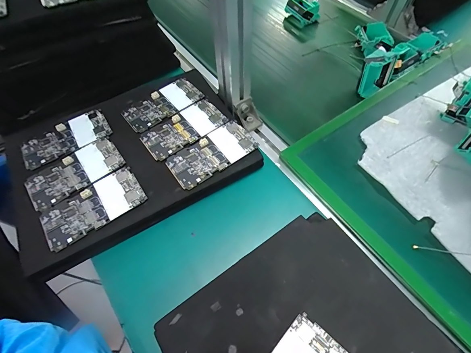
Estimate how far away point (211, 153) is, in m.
0.397
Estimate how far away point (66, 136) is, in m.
0.414
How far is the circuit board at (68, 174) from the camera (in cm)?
38.8
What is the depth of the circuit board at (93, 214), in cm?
36.3
